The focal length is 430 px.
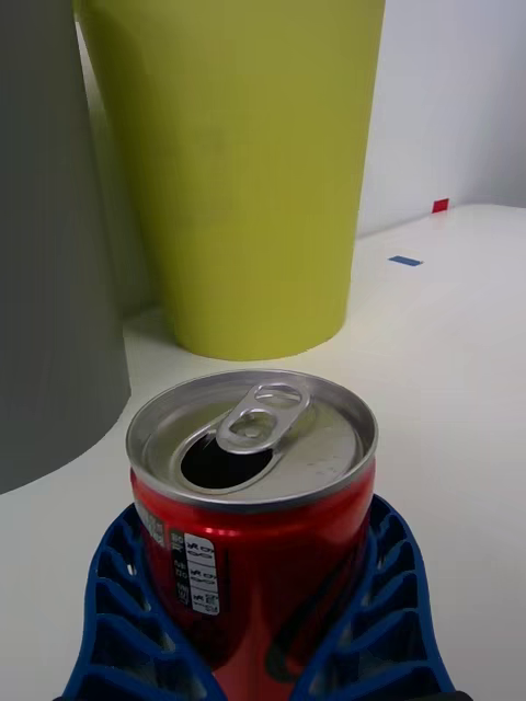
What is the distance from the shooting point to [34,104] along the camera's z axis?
174 mm

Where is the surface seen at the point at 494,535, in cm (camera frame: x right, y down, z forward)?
(9.8, 7.6, 17.9)

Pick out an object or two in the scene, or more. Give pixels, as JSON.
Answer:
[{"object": "red can", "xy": [254, 515]}]

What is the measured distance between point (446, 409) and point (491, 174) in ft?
2.04

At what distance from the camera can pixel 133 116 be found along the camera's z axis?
0.823ft

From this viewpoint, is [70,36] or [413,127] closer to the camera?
[70,36]

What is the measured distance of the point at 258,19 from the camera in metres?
0.21

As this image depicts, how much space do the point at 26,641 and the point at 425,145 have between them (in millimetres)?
671

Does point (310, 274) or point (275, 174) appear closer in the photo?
point (275, 174)

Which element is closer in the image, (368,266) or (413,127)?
(368,266)

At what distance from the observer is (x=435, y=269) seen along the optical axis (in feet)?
1.55

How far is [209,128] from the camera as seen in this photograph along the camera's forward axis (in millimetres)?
239

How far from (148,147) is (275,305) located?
0.13 metres

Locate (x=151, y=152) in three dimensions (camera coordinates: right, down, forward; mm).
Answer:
(-66, -121, 259)

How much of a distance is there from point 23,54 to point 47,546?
0.21 metres

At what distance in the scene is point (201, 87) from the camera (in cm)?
22.7

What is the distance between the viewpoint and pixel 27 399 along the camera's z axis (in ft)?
0.70

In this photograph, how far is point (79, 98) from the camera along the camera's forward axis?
0.679ft
